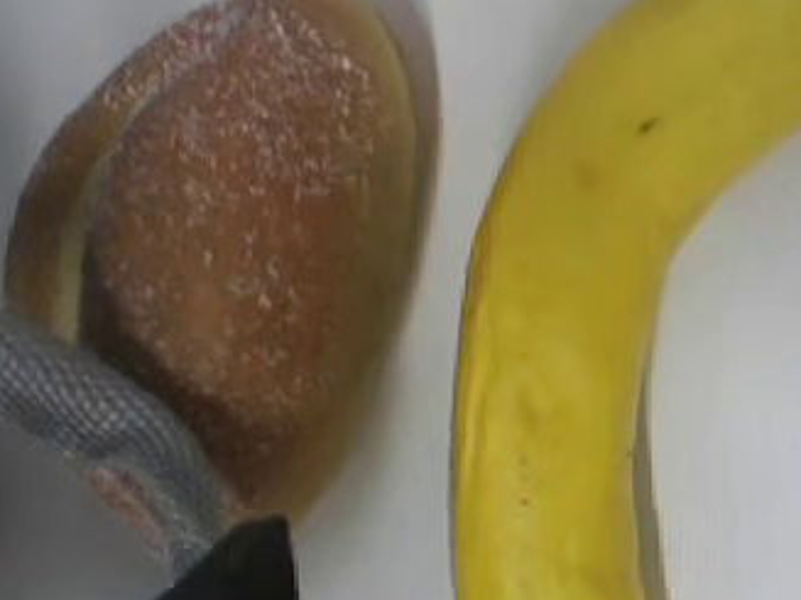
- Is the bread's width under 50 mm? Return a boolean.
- false
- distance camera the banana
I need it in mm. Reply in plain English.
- It's 206 mm away.
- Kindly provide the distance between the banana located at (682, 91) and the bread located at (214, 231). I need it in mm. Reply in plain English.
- Best guess: 83 mm.
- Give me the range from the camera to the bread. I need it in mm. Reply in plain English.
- I'd say 203 mm.
